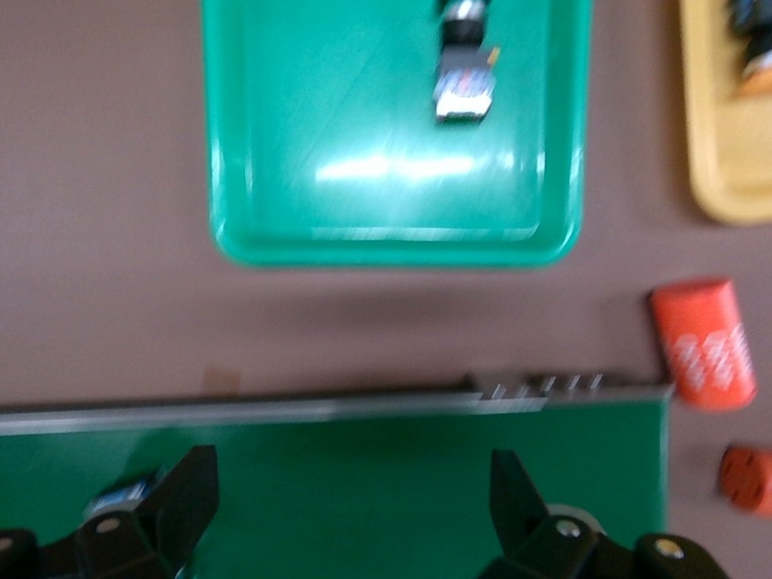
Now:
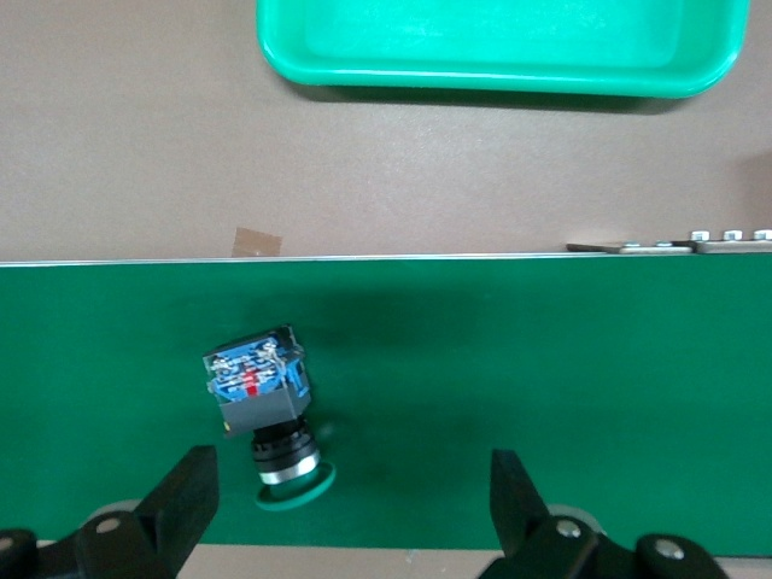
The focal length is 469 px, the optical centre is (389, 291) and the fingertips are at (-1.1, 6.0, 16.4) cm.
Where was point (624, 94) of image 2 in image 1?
[496, 265]
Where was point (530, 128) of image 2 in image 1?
[430, 285]
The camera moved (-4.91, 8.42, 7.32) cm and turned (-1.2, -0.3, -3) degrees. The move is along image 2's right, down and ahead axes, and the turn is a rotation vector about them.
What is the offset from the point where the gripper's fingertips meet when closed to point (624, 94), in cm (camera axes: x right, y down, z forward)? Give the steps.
Match in image 1: (496, 265)
Lens distortion: small
Without the rotation = (496, 265) rotated by (1.2, 0.3, 3) degrees = (500, 261)
Disparity in y = 261 − 94 = 167 px
Pixels from centre = 261 − 291 = -30 px
Depth = (focal length × move down − pixels from centre × move ahead) / disparity = (469 × 8.42 − (-30) × 7.32) / 167 = (3948.98 − (-219.6)) / 167 = 4168.58 / 167 = 25.0 cm
Right of the camera ≈ 12.7 cm
Down from the camera ≈ -10.6 cm
Offset = (right, down, depth) − fingertips = (12.7, -10.6, 25.0) − (-1.1, 6.0, 16.4) = (13.8, -16.6, 8.6) cm
Is that point where the fingertips would close? no
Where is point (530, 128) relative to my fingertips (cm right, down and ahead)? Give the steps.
Match in image 1: (430, 285)
Lens distortion: small
Without the rotation = (430, 285) rotated by (1.2, 0.3, 3) degrees = (433, 277)
Disparity in y = 277 − 128 = 149 px
Pixels from centre = 277 − 291 = -14 px
Depth = (focal length × move down − pixels from centre × move ahead) / disparity = (469 × 8.42 − (-14) × 7.32) / 149 = (3948.98 − (-102.48)) / 149 = 4051.46 / 149 = 27.2 cm
Right of the camera = (x − centre x) × depth / focal length = (530 − 389) × 27.2 / 469 = 8.2 cm
Down from the camera = (y − centre y) × depth / focal length = (128 − 291) × 27.2 / 469 = -9.5 cm
Offset = (right, down, depth) − fingertips = (8.2, -9.5, 27.2) − (-1.1, 6.0, 16.4) = (9.3, -15.5, 10.8) cm
Is that point where the fingertips would close? no
